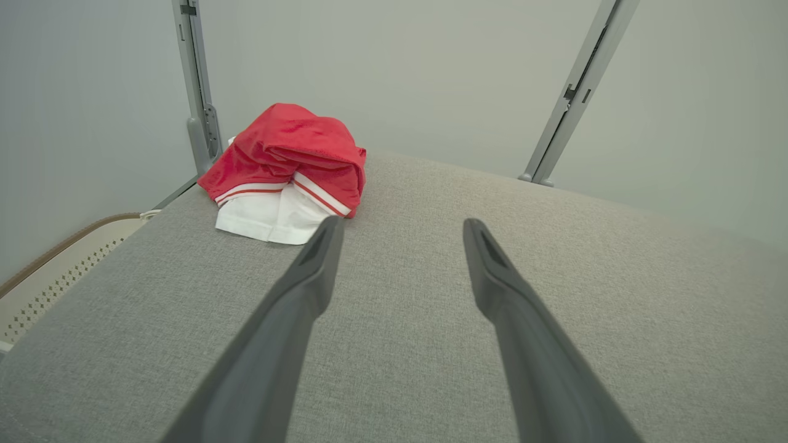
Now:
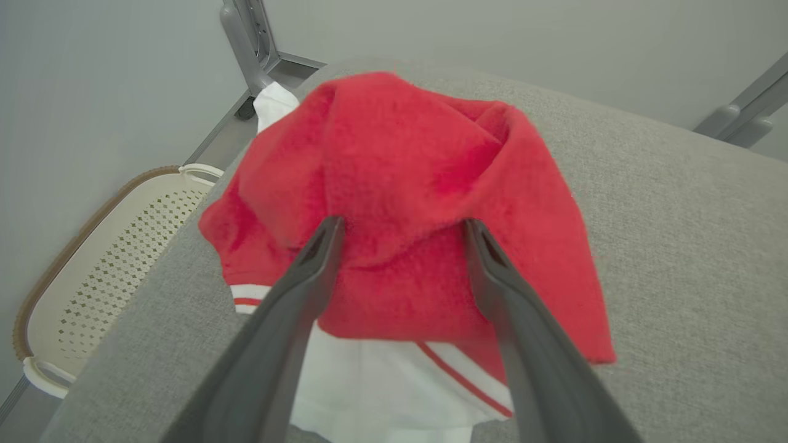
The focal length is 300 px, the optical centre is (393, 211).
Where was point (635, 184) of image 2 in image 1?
[419, 177]
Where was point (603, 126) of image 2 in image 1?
[411, 161]
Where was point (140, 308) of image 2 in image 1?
[160, 216]
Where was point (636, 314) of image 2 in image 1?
[408, 210]
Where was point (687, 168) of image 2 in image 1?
[449, 174]
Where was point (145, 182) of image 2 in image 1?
[110, 223]
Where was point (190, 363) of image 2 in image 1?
[194, 226]
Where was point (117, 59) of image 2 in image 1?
[114, 135]
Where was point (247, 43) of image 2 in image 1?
[203, 142]
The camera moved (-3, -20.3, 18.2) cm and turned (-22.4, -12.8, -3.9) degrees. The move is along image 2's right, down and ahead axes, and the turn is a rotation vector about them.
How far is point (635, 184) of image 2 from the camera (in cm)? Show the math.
Same point in image 1: (419, 177)
Lens distortion: small
Without the rotation = (419, 177) rotated by (22.4, 12.8, 3.9) degrees = (506, 45)
Shift in y = 45 - 184 = -139 px
Pixels from centre = 45 - 211 = -166 px
Depth = (focal length · move down - pixels from centre · move ahead) / shift = (300 · (-20.3) - (-166) · 18.2) / (-139) = (-6090 - (-3021.2)) / (-139) = -3068.8 / (-139) = 22.1 cm
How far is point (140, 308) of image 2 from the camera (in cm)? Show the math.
Same point in image 1: (160, 216)
Lens distortion: too large to triangulate
Depth by eye ≈ 17.1 cm
